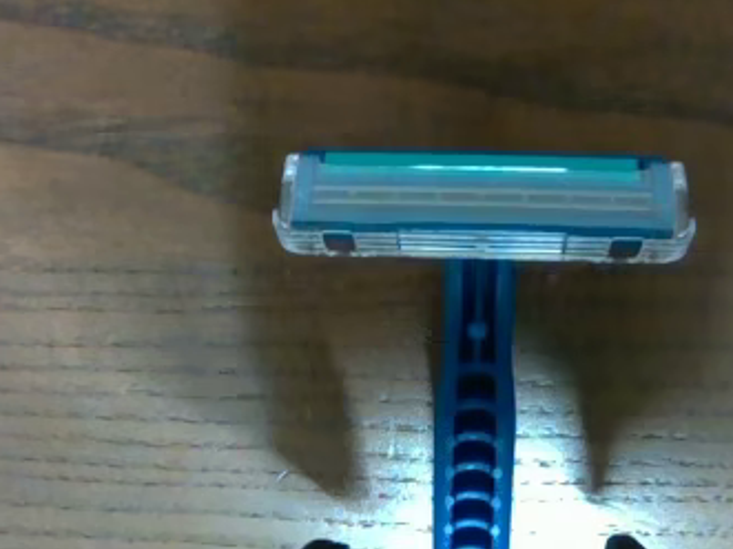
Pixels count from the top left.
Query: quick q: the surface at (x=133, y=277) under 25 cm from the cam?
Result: Yes
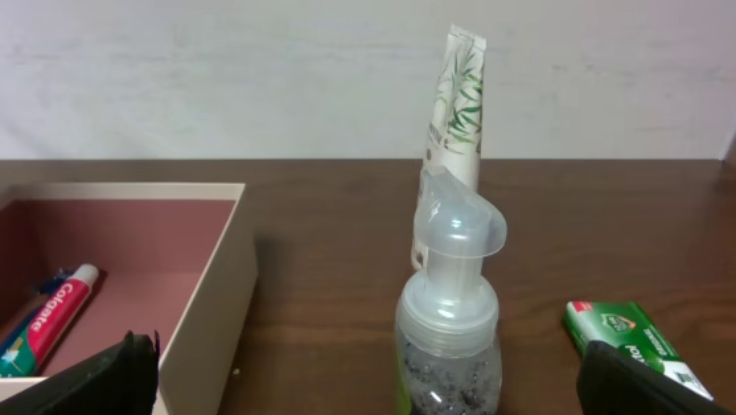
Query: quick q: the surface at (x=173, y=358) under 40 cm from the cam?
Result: Yes
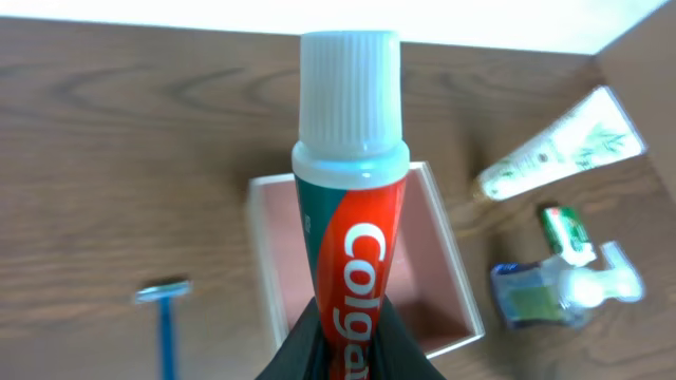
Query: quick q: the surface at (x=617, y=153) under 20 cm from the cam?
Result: No
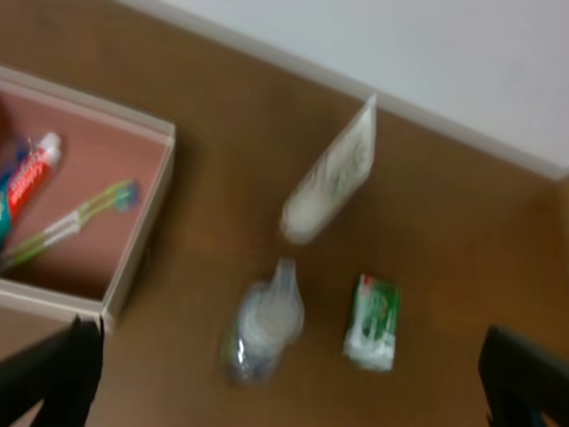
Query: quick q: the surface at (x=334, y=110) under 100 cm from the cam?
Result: Yes
